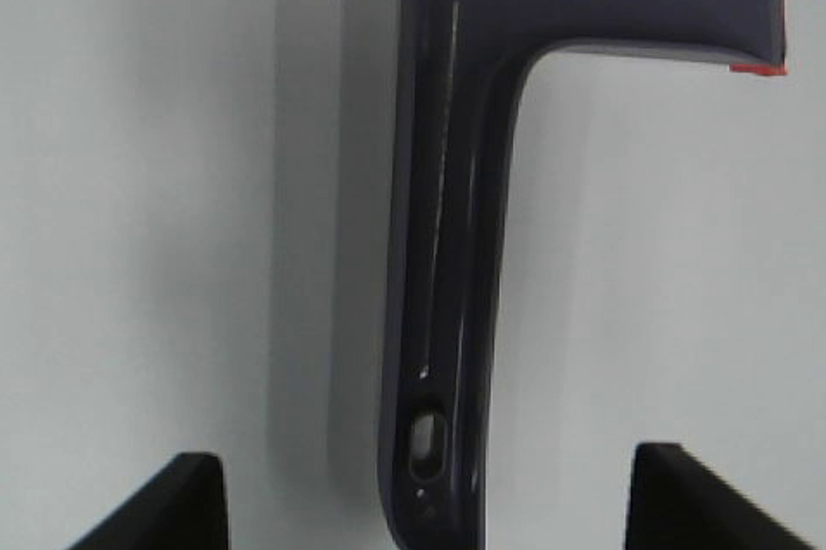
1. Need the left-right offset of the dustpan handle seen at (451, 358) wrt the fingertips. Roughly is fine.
Right: 11mm
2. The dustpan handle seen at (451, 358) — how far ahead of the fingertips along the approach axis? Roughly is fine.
128mm
